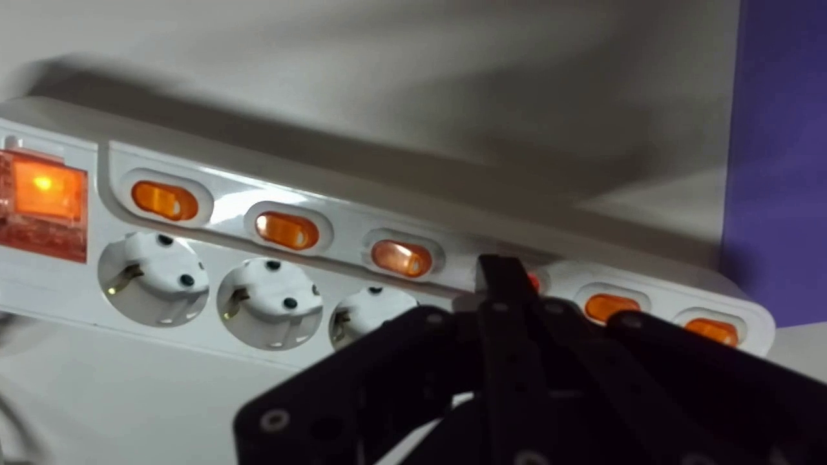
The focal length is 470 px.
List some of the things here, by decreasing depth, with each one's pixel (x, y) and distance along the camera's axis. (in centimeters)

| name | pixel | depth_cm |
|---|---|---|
| purple sheet | [774, 247] | 21.5 |
| white power strip | [194, 243] | 16.7 |

